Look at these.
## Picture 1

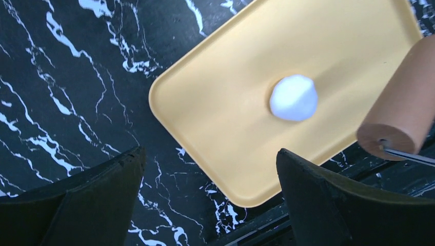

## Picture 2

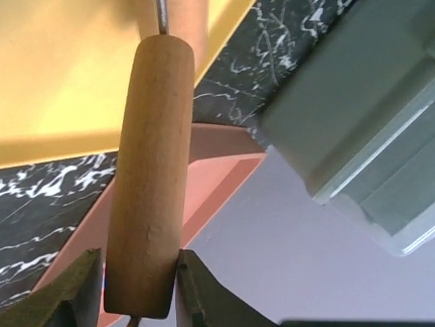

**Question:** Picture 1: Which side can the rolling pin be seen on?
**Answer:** Right

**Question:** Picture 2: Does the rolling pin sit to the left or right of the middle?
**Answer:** Left

